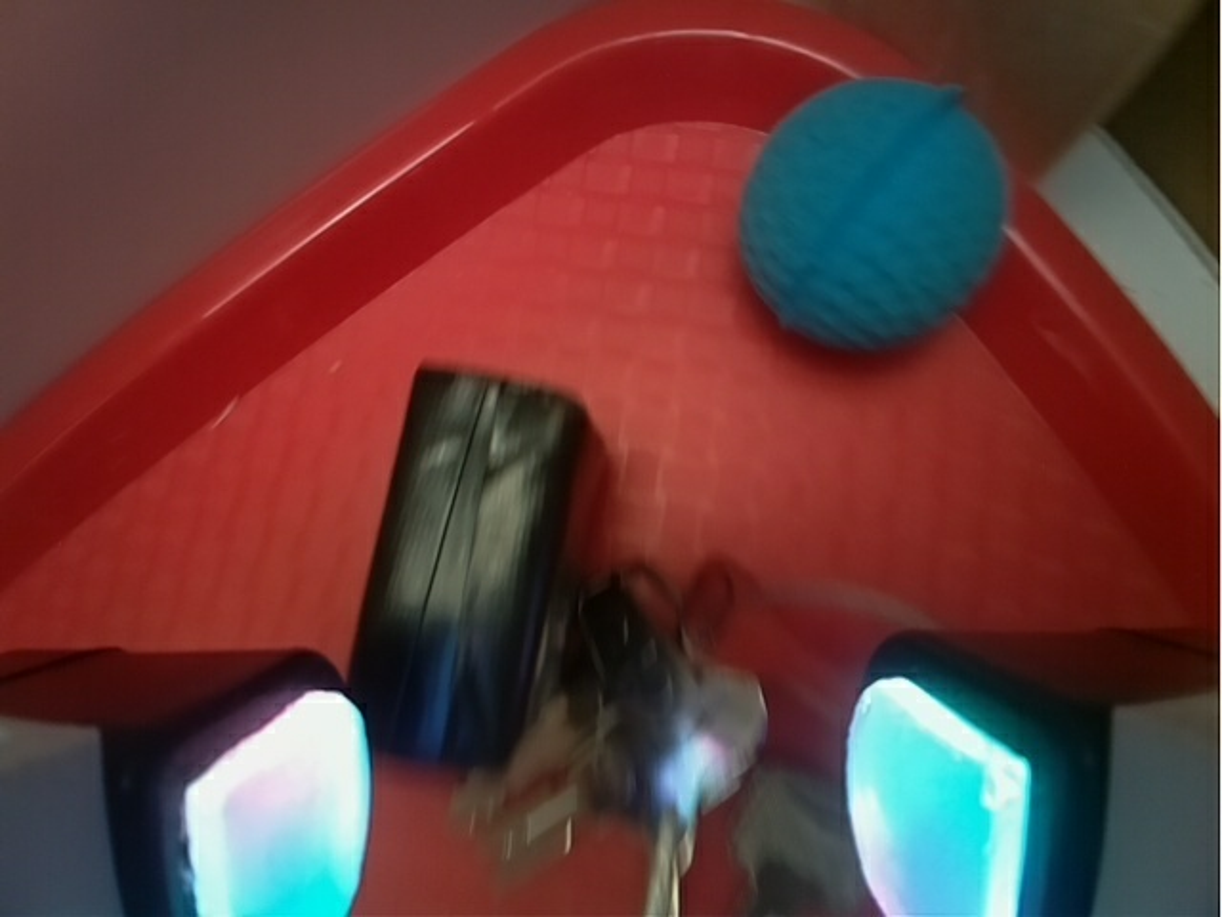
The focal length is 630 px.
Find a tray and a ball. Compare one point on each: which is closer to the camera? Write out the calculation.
Tray: pixel (1012, 472), depth ≈ 11.3 cm
Ball: pixel (871, 224), depth ≈ 9.0 cm
Comparison: 9.0 < 11.3
Closer to the camera: ball
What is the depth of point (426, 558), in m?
0.081
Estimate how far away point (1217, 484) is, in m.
0.095
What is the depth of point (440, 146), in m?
0.120
